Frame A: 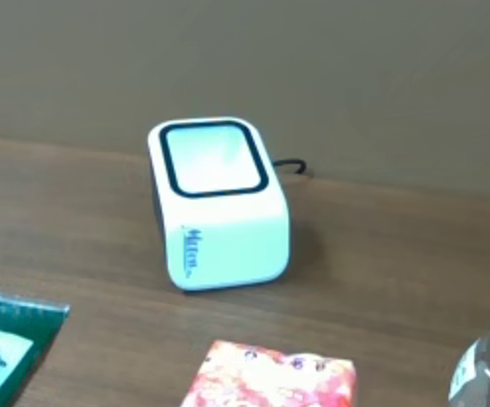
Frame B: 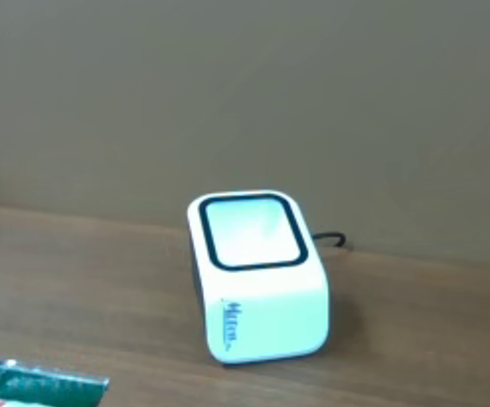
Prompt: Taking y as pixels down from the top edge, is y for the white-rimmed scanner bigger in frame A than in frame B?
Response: no

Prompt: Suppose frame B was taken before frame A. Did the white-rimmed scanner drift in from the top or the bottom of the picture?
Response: the bottom

